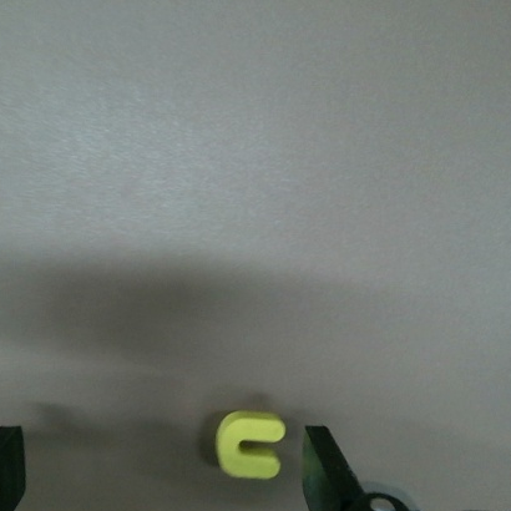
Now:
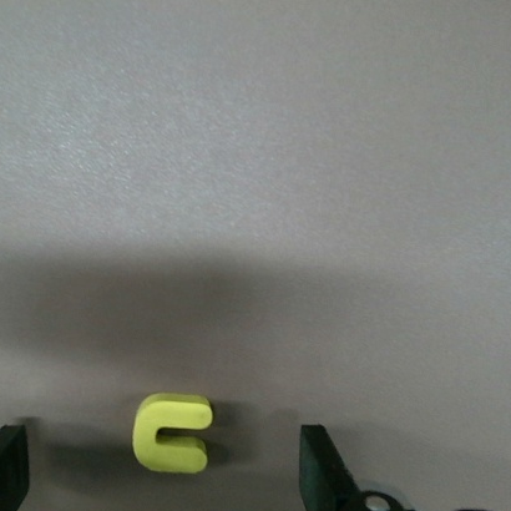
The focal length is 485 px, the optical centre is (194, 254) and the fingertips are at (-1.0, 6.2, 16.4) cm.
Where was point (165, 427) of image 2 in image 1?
[246, 440]
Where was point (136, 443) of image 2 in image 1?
[220, 452]
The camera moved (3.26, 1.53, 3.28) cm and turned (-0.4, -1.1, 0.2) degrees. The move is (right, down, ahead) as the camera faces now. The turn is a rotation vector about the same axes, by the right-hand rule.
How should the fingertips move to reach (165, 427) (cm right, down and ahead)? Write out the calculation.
Match in image 1: (246, 440)
Lens distortion: small
Without the rotation = (246, 440) rotated by (0.4, 1.1, -0.2) degrees = (256, 436)
Disparity in x = 256 - 165 = 91 px
Pixels from centre = 256 - 194 = 62 px
Depth = (focal length * move right - pixels from centre * move ahead) / disparity = (485 * 3.26 - 62 * 3.28) / 91 = (1581.1 - 203.36) / 91 = 1377.74 / 91 = 15.1 cm
Right of the camera = (x - centre x) * depth / focal length = (165 - 194) * 15.1 / 485 = -0.9 cm
Down from the camera = (y - centre y) * depth / focal length = (427 - 254) * 15.1 / 485 = 5.4 cm
Offset = (right, down, depth) - fingertips = (-0.9, 5.4, 15.1) - (-1.0, 6.2, 16.4) = (0.1, -0.8, -1.3) cm
Between the fingers? yes
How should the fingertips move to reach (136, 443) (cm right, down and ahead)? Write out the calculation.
Match in image 1: (220, 452)
Lens distortion: small
Without the rotation = (220, 452) rotated by (0.4, 1.1, -0.2) degrees = (230, 448)
Disparity in x = 230 - 136 = 94 px
Pixels from centre = 230 - 194 = 36 px
Depth = (focal length * move right - pixels from centre * move ahead) / disparity = (485 * 3.26 - 36 * 3.28) / 94 = (1581.1 - 118.08) / 94 = 1463.02 / 94 = 15.6 cm
Right of the camera = (x - centre x) * depth / focal length = (136 - 194) * 15.6 / 485 = -1.9 cm
Down from the camera = (y - centre y) * depth / focal length = (443 - 254) * 15.6 / 485 = 6.1 cm
Offset = (right, down, depth) - fingertips = (-1.9, 6.1, 15.6) - (-1.0, 6.2, 16.4) = (-0.9, -0.1, -0.8) cm
Between the fingers? yes
